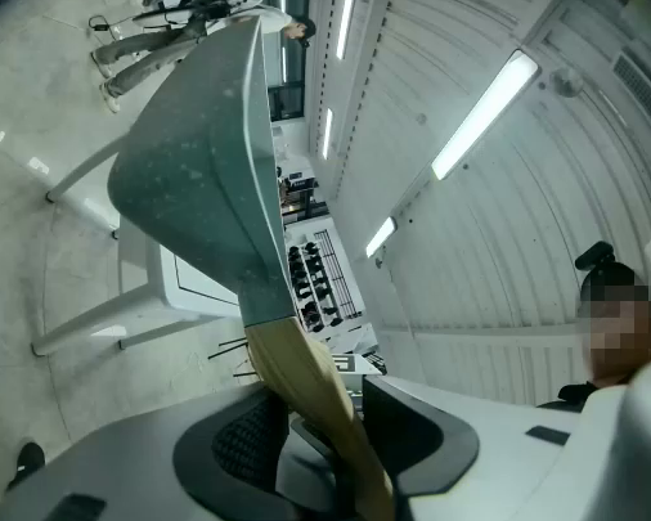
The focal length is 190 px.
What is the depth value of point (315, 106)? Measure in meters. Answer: about 4.2 meters
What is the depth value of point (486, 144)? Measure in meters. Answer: about 1.4 meters
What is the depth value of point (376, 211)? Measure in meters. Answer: about 3.7 meters
